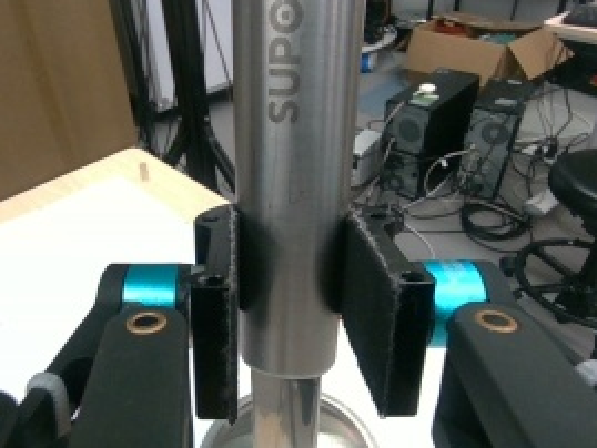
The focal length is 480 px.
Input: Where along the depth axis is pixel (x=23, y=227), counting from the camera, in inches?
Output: 25
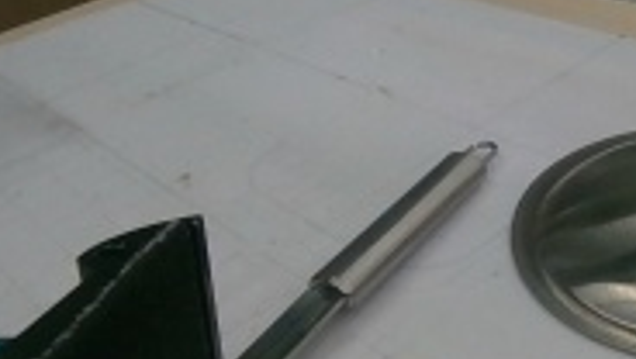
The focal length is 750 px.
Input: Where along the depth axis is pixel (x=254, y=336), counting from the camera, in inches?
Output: 11
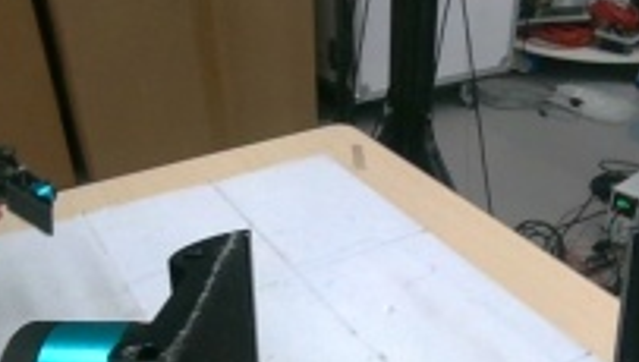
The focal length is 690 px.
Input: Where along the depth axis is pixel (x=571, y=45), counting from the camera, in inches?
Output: 110
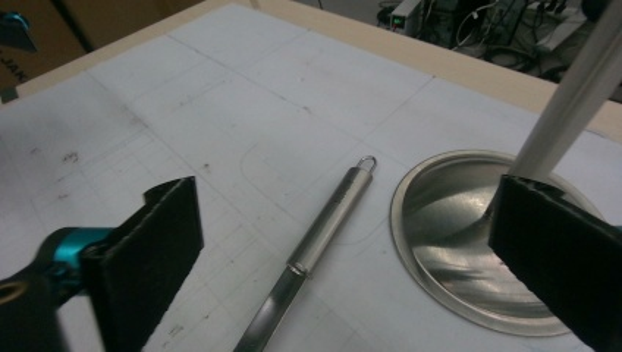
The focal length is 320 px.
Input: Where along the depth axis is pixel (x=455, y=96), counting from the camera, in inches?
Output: 13
